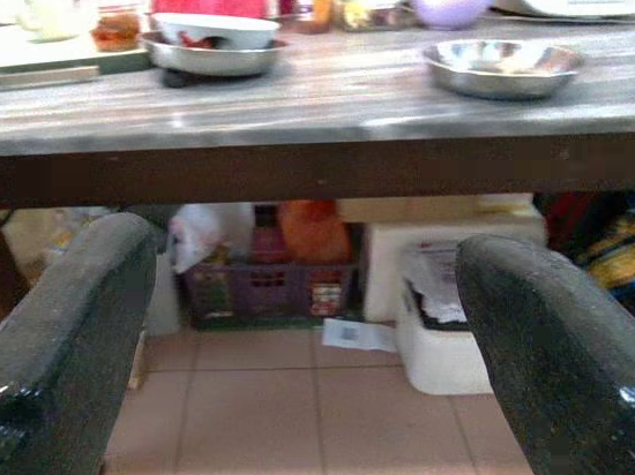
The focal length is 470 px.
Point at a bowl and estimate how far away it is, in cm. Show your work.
Position in the image: (236, 34)
Endpoints: (157, 27), (275, 36)
Size in pixels = sqrt((275 - 157)^2 + (36 - 27)^2) = 118 px
Actual size: about 13.6 cm
Distance from the camera = focal length * actual size / size in pixels = 470 * 13.6 / 118 = 54.2 cm
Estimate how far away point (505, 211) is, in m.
1.072
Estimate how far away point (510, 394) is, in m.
0.081
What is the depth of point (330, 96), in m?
0.496
